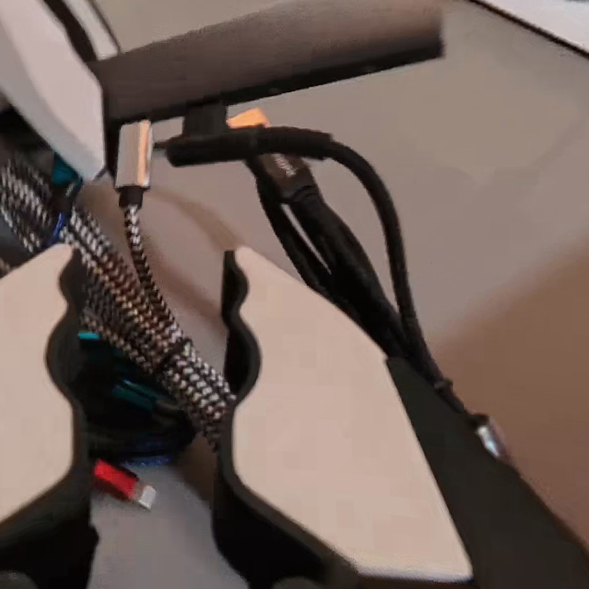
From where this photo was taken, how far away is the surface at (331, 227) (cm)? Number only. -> 15.9
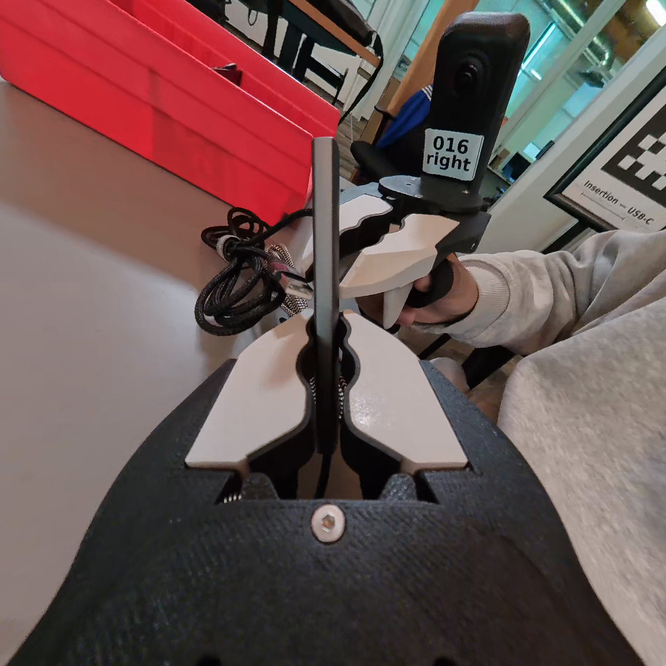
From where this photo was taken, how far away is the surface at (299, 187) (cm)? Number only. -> 27.3
